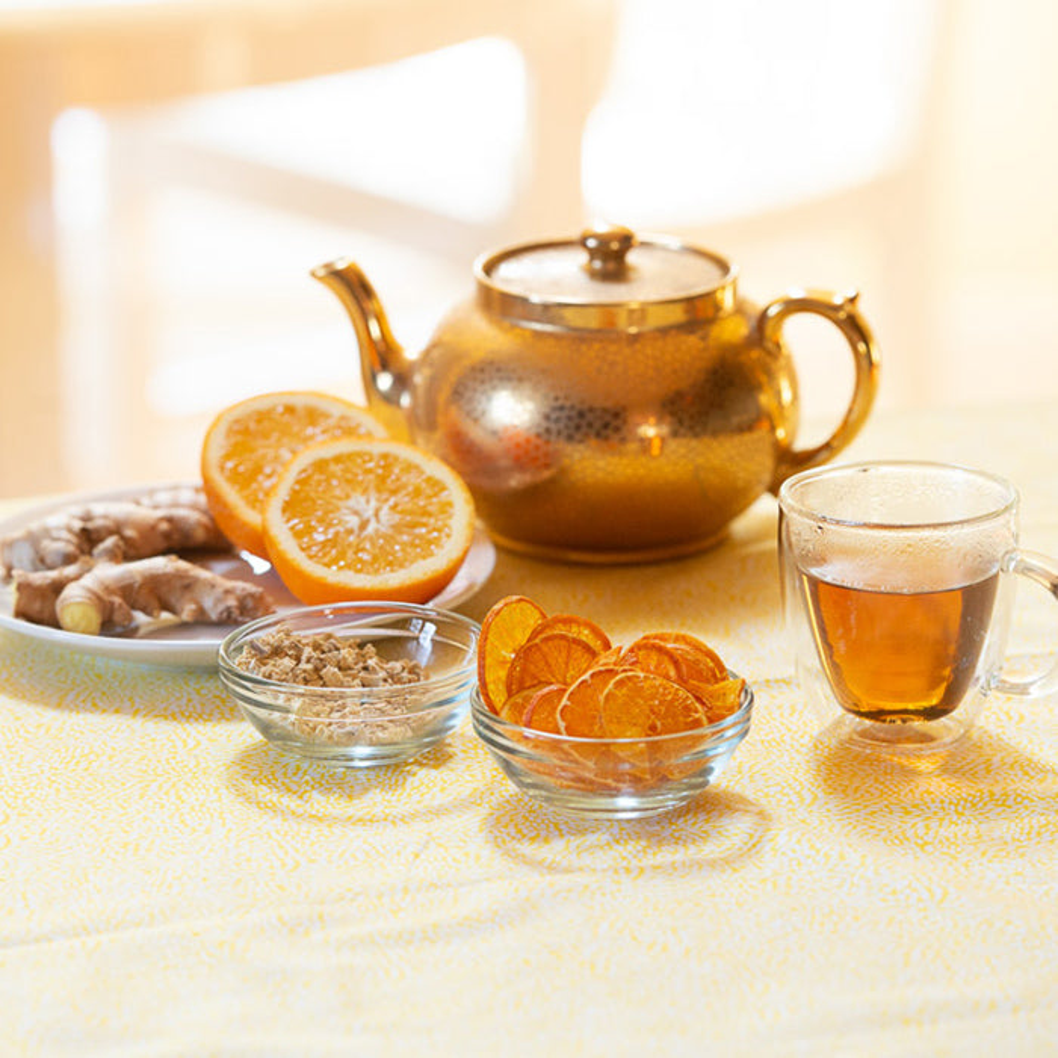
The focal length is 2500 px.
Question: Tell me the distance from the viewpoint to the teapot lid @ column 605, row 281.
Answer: About 101.3 centimetres.

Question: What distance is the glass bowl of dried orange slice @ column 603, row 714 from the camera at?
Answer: Approximately 78.7 centimetres.

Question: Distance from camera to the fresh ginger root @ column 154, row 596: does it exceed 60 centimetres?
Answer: Yes

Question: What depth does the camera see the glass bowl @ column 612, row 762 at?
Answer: About 78.0 centimetres.

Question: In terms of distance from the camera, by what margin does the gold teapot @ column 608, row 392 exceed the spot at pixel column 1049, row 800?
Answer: Estimated 17.8 centimetres.

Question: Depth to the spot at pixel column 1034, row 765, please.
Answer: The camera is 83.4 centimetres from the spot at pixel column 1034, row 765.

